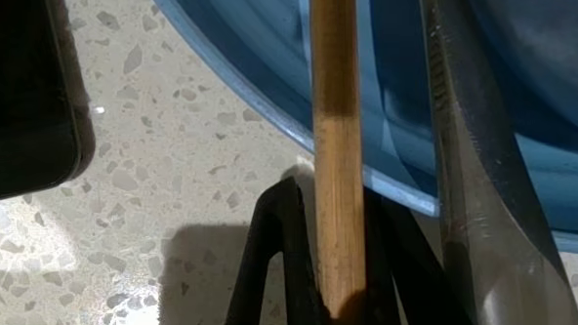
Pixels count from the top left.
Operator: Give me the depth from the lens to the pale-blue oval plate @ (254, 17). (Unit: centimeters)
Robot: 12.8 cm.
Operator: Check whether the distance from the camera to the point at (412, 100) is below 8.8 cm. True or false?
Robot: false
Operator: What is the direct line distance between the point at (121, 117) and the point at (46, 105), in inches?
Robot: They're about 0.6 in apart.
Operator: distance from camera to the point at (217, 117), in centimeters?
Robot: Close to 13.9 cm.
